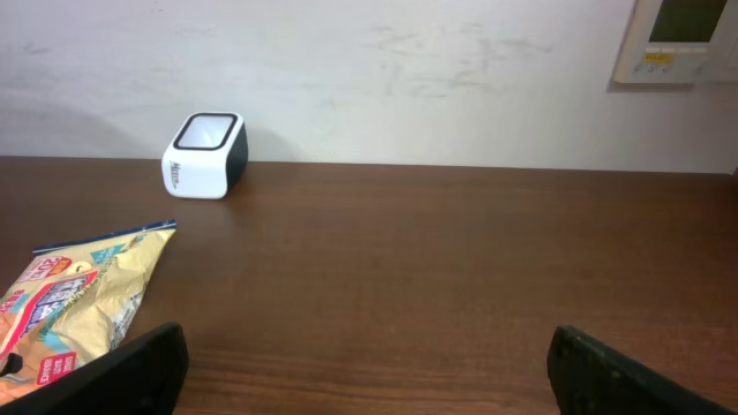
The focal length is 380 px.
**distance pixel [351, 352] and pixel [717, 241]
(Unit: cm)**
45.8 cm

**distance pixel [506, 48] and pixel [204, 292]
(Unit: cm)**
50.7 cm

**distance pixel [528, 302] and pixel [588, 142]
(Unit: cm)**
37.9 cm

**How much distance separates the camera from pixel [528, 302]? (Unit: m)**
0.349 m

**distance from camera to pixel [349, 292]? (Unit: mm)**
360 mm

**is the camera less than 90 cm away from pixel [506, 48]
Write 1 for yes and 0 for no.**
1

